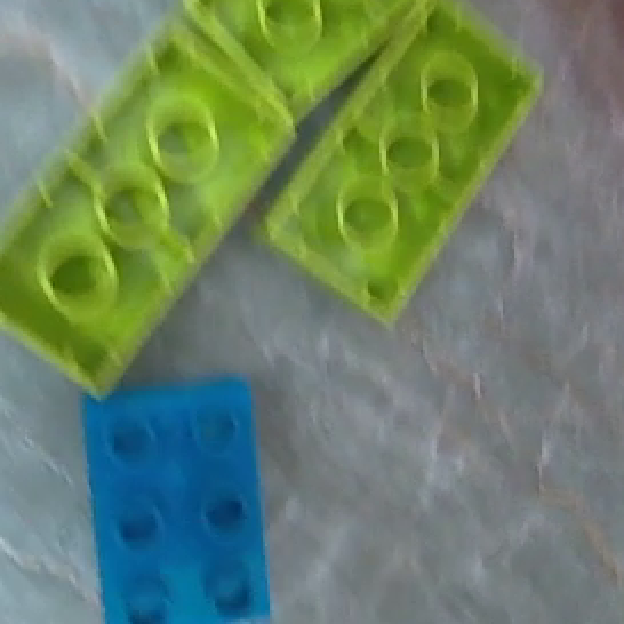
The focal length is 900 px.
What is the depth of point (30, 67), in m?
0.183
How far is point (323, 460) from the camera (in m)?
0.200
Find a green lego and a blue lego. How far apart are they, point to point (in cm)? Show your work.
Green lego: pixel (366, 216), depth: about 18.4 cm
Blue lego: pixel (172, 451), depth: about 17.0 cm
Gap in the image plane: about 5.9 cm
Depth gap = 18.4 - 17.0 = 1.4 cm
Total distance = sqrt(gap in the image plane^2 + depth gap^2) = sqrt(5.9^2 + 1.4^2) = 6.1 cm
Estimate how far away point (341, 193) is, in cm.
18.0
